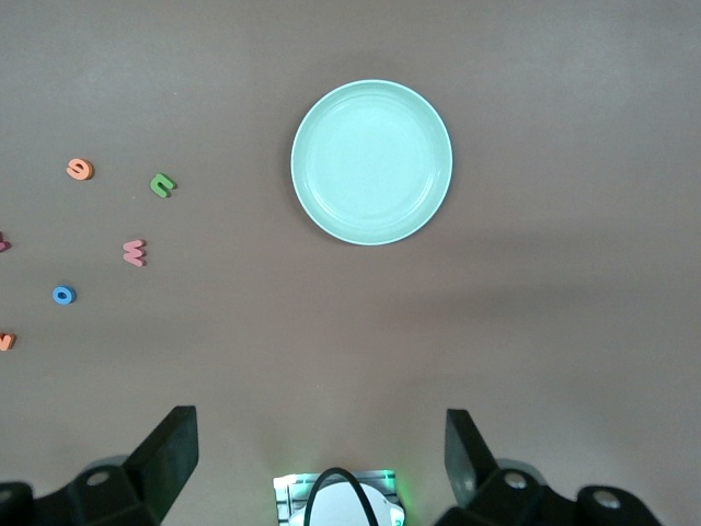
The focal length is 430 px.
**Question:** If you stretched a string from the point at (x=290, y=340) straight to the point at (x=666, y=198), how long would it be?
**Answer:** around 554mm

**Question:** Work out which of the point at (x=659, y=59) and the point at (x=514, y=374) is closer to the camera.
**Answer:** the point at (x=659, y=59)

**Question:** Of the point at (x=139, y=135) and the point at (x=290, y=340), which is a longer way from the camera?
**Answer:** the point at (x=290, y=340)

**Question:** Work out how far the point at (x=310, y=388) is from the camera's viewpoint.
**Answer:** around 633mm

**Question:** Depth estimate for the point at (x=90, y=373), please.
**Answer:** around 611mm

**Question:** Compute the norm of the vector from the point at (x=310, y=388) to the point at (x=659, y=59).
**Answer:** around 635mm

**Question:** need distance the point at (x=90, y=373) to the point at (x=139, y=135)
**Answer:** around 351mm

